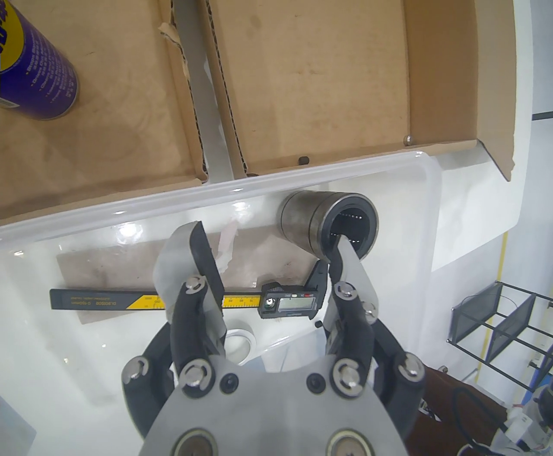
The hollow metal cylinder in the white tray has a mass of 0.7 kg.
(1) Next: depth of the metal cylinder at pixel (307, 220) minus depth of the surface at (351, 353).
Solution: That's about 8 centimetres.
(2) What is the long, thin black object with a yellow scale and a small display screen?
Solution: It is a digital caliper.
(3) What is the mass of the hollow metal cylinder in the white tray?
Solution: 0.7 kg
(4) Depth to the caliper at pixel (128, 299), please.
Solution: 16 centimetres from the camera.
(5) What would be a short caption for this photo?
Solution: Gripper above a caliper and metal bearing
(6) Estimate the distance that separates the metal cylinder at pixel (307, 220) and the surface at (427, 160).
Solution: The distance is about 8 centimetres.
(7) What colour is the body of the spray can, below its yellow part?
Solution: Dark blue or purple
